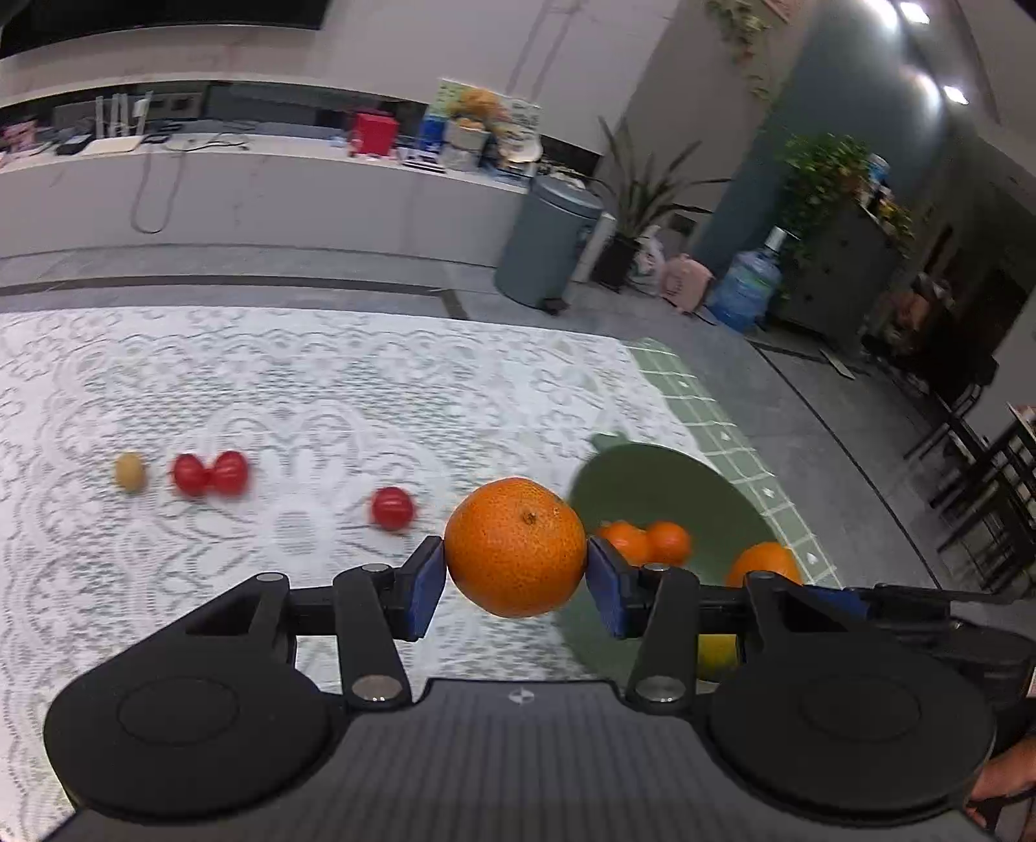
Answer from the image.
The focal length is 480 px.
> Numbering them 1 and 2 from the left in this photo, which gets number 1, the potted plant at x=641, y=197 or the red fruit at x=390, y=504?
The red fruit.
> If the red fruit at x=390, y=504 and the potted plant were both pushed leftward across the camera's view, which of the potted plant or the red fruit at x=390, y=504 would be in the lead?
The red fruit.
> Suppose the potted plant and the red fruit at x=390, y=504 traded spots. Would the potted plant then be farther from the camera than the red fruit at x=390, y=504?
No.
